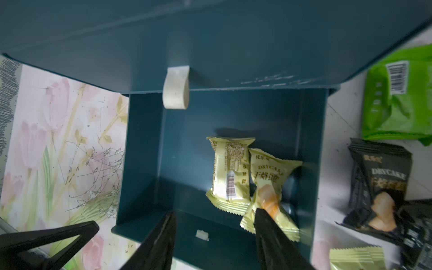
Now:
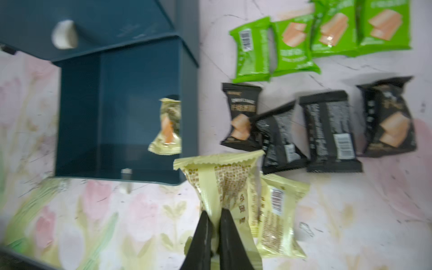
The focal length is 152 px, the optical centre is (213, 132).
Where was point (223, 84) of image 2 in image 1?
[352, 141]
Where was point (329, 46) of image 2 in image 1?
out of view
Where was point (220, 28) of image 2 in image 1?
hidden
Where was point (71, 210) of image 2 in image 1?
[121, 242]
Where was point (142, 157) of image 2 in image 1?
[211, 204]
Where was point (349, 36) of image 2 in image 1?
out of view
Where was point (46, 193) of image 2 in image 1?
[94, 214]
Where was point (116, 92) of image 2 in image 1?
[180, 116]
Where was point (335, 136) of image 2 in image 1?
out of view
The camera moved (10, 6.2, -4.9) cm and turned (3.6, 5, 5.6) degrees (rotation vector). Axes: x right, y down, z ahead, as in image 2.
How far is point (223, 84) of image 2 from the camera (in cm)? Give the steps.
Same point in image 1: (352, 141)
Lens distortion: small
Without the rotation = (352, 141) rotated by (-3.6, -5, -5.6) degrees = (330, 138)
Disparity in x = 330 − 223 = 107 px
Pixels from centre = 330 − 213 = 117 px
Depth = (focal length × move right − pixels from centre × move ahead) ÷ disparity = (152 × 10 − 117 × (-4.9)) ÷ 107 = (1520 − (-573.3)) ÷ 107 = 2093.3 ÷ 107 = 19.6 cm
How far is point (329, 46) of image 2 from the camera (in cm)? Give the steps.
Same point in image 1: out of view, so can't triangulate
Estimated depth ≈ 17.4 cm
